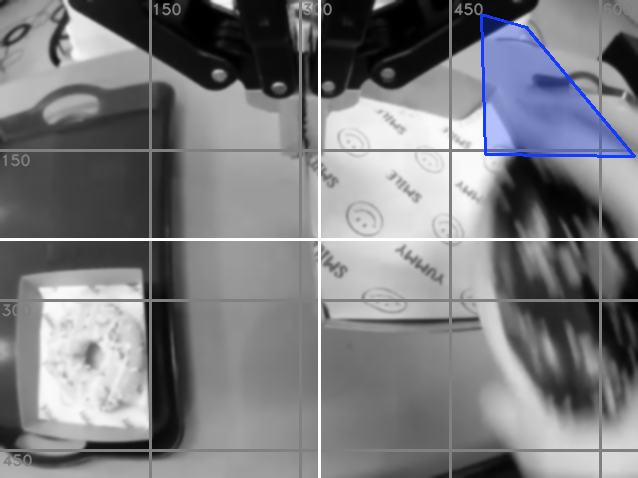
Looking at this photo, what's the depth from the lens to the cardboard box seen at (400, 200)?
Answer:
16.9 centimeters
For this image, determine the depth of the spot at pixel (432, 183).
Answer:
17.9 centimeters
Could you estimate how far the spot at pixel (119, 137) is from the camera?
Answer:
38.7 centimeters
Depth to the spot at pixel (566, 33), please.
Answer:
206.3 centimeters
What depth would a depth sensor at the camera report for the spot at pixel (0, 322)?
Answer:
29.8 centimeters
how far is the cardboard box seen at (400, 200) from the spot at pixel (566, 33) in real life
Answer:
295.3 centimeters
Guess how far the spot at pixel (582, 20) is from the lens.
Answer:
220.6 centimeters
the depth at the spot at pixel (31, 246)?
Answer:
33.1 centimeters
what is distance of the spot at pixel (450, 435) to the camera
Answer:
31.0 centimeters
